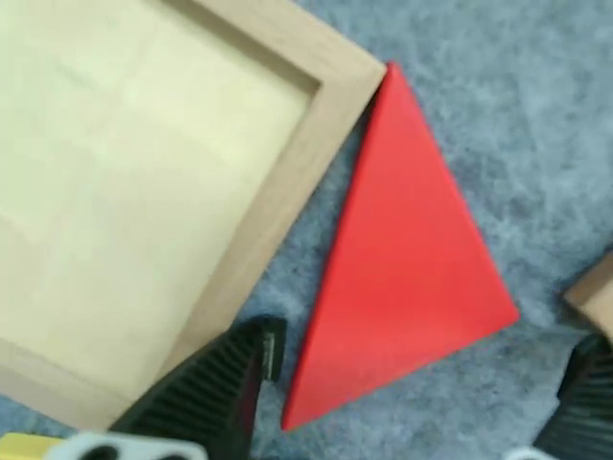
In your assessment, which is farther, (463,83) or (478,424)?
(478,424)

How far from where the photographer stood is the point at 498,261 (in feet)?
0.348

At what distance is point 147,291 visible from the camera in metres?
0.112

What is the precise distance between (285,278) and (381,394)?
4.3 centimetres

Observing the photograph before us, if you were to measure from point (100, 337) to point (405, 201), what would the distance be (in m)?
0.087

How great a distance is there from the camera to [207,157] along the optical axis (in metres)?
0.101

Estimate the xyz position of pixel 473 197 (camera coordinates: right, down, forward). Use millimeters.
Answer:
(36, -8, 101)

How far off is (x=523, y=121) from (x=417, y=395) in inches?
2.97

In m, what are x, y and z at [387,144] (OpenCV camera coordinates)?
(0.015, -0.019, 0.093)

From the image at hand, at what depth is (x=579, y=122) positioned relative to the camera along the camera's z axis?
95 mm

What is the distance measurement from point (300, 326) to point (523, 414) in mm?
68

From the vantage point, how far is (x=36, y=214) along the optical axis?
106 millimetres

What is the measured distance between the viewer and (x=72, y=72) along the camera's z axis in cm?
9.6

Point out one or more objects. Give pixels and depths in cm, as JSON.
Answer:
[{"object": "flat red triangle", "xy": [401, 248], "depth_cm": 10.1}, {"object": "square wooden tray", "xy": [287, 201], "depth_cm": 9.9}]

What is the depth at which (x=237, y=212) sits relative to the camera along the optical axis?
0.105m

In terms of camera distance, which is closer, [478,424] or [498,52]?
[498,52]

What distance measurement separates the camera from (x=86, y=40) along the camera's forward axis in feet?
0.307
